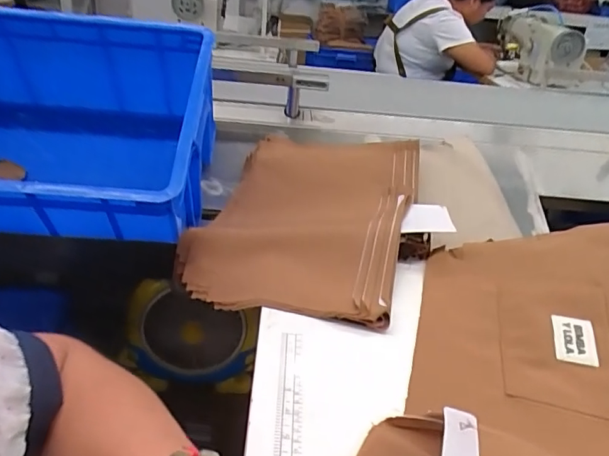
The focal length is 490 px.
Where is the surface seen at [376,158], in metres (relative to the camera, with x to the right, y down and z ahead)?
(0.130, -0.125, 0.887)

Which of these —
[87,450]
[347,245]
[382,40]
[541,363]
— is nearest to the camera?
[87,450]

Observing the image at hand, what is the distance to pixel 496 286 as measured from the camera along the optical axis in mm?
601

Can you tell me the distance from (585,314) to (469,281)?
132 mm

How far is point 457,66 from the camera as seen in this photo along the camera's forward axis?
1.972 metres

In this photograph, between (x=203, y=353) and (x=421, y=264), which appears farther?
(x=203, y=353)

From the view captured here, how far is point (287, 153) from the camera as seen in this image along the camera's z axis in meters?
0.886

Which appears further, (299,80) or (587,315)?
(299,80)

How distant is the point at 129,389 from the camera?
358 millimetres

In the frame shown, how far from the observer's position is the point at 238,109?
962mm

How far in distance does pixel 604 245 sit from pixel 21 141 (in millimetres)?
896

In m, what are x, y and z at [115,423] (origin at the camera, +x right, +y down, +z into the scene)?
(-0.128, 0.132, 0.332)

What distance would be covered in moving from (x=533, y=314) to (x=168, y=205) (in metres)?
0.448

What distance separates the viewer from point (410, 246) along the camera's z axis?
63.7 cm

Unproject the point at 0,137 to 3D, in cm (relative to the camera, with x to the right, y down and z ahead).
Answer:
(-51.1, -15.2, 82.8)

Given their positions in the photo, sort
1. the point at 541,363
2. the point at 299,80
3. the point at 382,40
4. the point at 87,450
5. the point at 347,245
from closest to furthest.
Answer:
the point at 87,450, the point at 541,363, the point at 347,245, the point at 299,80, the point at 382,40

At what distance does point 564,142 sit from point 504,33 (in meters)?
1.224

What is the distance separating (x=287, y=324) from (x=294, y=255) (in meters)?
0.104

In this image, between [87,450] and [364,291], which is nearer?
[87,450]

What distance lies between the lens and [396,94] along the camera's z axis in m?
1.272

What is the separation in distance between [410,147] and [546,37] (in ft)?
3.635

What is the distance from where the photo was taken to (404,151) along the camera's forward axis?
87.5 centimetres

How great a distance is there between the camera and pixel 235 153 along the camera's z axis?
3.016 feet
